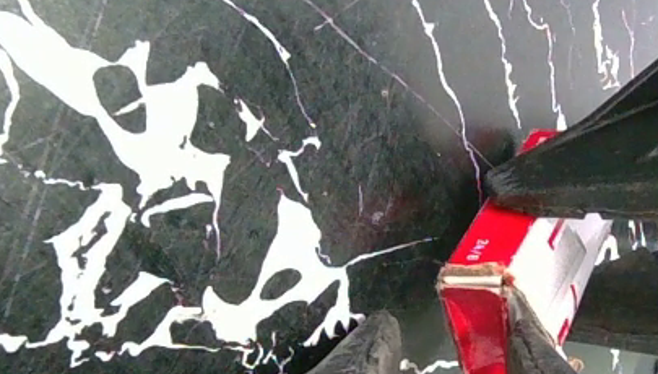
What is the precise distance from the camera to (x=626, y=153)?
0.474ft

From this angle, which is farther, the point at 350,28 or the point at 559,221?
the point at 559,221

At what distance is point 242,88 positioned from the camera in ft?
0.375

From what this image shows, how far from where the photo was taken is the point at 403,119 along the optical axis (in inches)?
5.86

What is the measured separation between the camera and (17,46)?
0.089m

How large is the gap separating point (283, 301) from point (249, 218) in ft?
0.059

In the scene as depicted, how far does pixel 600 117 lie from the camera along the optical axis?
0.158m

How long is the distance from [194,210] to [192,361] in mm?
23

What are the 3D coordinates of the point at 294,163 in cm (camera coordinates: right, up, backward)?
(-0.5, 0.4, -12.5)

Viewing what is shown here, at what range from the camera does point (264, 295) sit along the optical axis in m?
0.123

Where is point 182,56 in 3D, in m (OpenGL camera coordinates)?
(-0.020, 0.018, -0.106)

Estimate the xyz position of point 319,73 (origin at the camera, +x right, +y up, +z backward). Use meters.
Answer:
(-0.001, 0.020, -0.128)

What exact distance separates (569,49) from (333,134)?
0.376 feet

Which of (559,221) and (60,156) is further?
(559,221)

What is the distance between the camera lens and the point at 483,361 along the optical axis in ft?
0.491

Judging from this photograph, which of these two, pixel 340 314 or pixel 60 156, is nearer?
pixel 60 156

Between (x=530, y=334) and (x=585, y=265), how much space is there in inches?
1.92

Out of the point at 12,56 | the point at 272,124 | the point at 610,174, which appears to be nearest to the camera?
the point at 12,56

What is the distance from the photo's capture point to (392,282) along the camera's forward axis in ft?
0.500

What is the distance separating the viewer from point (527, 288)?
139mm

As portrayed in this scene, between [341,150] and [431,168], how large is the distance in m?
0.032

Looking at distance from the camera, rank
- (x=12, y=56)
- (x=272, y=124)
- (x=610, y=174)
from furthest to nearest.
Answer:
(x=610, y=174), (x=272, y=124), (x=12, y=56)
